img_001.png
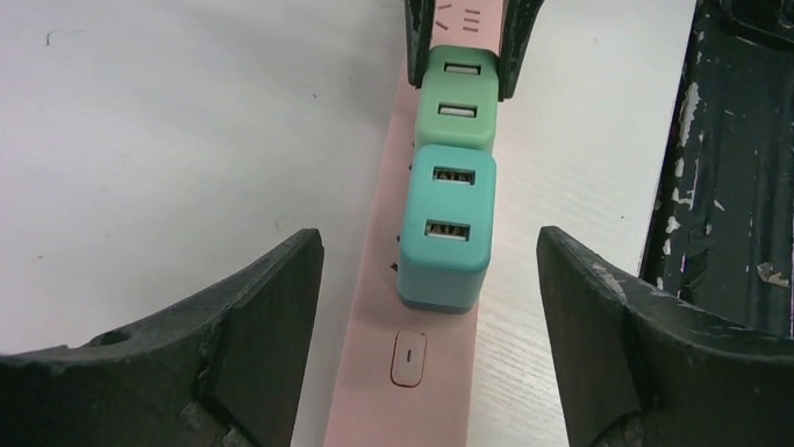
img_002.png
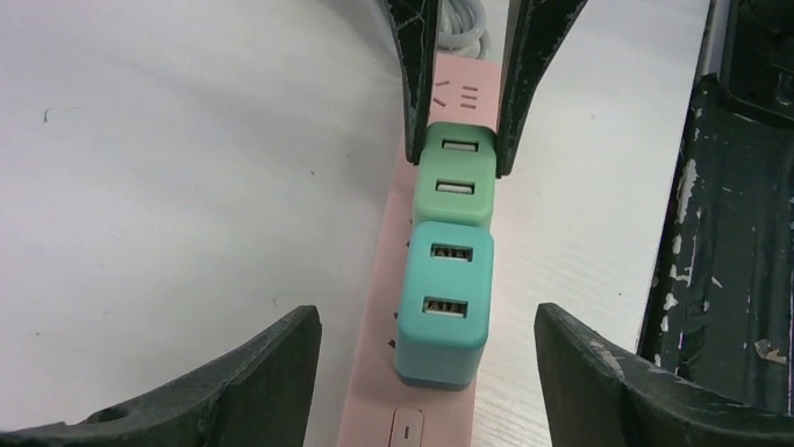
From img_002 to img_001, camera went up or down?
Down.

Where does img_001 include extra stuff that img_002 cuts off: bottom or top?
Bottom.

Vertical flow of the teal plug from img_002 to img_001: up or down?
Up.

